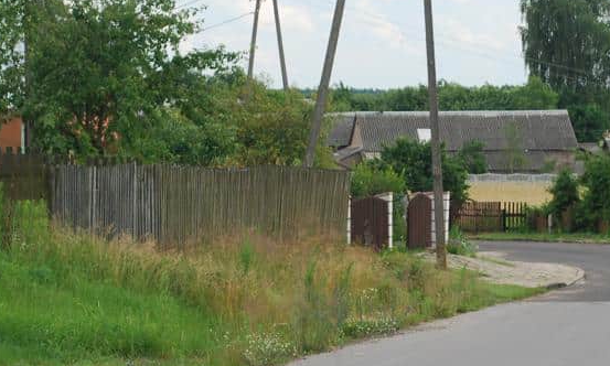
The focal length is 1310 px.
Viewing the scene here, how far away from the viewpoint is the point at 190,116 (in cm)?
2624

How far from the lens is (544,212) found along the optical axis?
204 feet

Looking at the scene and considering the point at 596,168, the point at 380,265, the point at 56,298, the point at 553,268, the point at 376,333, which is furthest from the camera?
the point at 596,168

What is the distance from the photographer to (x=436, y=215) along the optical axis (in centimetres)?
2864

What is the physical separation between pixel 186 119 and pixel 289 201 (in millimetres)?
6213

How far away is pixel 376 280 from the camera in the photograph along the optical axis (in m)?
20.5

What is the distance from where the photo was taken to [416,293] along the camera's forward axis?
21.1 metres

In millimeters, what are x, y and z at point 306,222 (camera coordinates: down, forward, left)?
(720, 24098, -23)

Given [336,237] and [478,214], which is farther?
[478,214]

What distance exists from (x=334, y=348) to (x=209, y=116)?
1306 cm

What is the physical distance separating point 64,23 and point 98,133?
2261mm

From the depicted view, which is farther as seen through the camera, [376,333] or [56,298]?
[376,333]

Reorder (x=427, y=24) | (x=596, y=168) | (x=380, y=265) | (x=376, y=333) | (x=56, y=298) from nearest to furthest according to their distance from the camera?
(x=56, y=298) → (x=376, y=333) → (x=380, y=265) → (x=427, y=24) → (x=596, y=168)

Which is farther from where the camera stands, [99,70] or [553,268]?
[553,268]

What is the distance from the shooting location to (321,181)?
2535 cm

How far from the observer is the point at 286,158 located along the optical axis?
35.2 m

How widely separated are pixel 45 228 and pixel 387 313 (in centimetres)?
522

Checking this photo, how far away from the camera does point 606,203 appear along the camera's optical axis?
58.7 m

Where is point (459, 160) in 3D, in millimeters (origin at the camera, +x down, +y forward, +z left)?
(-1037, 59773, -7101)

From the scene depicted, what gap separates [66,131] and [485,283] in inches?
356

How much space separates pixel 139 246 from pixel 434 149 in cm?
1271

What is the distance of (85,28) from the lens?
24.5 metres

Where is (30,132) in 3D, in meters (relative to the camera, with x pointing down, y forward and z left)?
(-0.99, 25.95, 5.40)
